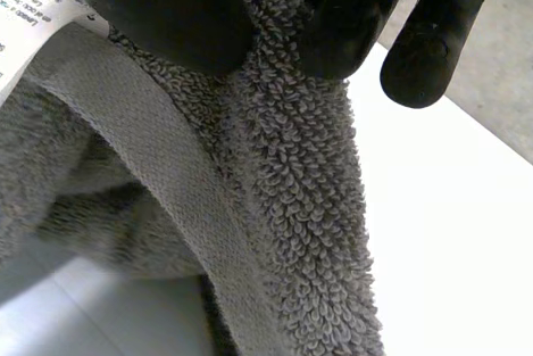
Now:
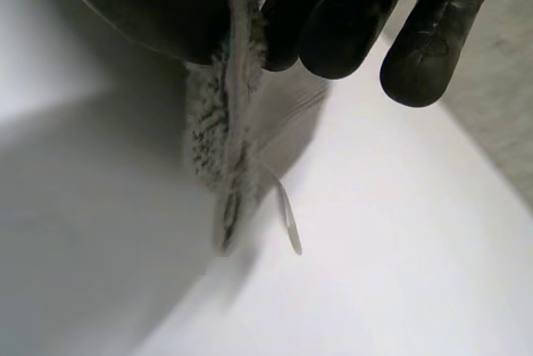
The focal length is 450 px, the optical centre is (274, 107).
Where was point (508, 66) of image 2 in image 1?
out of view
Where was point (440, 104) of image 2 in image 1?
[490, 132]
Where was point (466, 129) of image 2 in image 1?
[522, 152]
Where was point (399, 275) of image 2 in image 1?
[465, 347]
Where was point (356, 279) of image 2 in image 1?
out of view
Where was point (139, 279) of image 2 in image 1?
out of view
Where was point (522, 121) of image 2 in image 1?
out of view
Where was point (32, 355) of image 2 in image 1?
out of view
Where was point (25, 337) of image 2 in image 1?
out of view
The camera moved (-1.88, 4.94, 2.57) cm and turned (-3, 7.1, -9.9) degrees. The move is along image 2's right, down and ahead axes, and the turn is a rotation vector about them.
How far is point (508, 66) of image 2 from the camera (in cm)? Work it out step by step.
Match in image 1: out of view, so can't triangulate
Estimated depth ≈ 57.3 cm
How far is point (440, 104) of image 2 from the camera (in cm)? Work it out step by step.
Match in image 1: (490, 132)
Lens distortion: small
With the camera's turn undone = (490, 132) rotated by (3, -7.1, 9.9) degrees = (420, 138)
Shift in y = 138 - 104 = 34 px
Pixels from centre = 138 - 107 = 31 px
Depth = (focal length × move down - pixels from centre × move ahead) / shift = (450 × 4.94 - 31 × 2.57) / 34 = (2223 - 79.67) / 34 = 2143.33 / 34 = 63.0 cm
